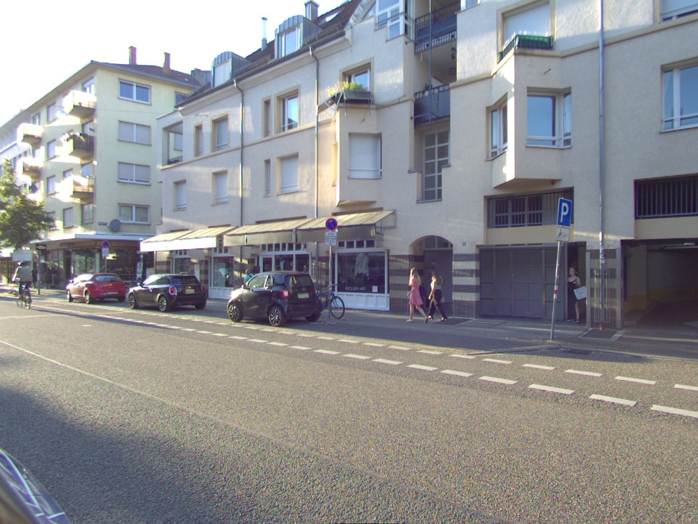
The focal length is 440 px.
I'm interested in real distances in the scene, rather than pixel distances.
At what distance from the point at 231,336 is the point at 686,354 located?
9.61 m

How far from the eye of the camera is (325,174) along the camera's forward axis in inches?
701

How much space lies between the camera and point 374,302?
1644 cm

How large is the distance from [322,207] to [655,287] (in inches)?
568

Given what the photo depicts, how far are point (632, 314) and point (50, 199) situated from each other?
146 ft

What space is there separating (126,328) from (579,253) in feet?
45.3

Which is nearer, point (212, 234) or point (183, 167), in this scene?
point (212, 234)

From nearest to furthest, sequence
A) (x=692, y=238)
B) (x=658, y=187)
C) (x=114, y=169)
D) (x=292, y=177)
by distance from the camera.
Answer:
(x=692, y=238), (x=658, y=187), (x=292, y=177), (x=114, y=169)

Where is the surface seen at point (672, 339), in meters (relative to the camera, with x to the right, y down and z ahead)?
(7.33, 1.71, 9.60)

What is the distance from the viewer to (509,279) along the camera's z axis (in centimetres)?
1430

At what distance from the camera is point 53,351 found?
802 centimetres

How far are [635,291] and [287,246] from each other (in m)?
13.7

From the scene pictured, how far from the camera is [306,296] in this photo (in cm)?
1299

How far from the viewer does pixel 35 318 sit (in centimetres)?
1408

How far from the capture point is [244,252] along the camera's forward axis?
21.2m

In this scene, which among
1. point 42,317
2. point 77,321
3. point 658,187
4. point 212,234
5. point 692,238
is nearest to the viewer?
point 692,238

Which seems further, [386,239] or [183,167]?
[183,167]

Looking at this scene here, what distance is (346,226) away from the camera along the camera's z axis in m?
15.3

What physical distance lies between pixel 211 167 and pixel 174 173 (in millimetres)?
3869

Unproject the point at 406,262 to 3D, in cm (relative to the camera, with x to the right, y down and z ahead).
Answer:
(204, 2, 1523)

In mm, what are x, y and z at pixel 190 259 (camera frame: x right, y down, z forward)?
(-9924, -142, 27713)

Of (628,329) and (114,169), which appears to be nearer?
(628,329)

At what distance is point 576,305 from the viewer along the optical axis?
40.8ft
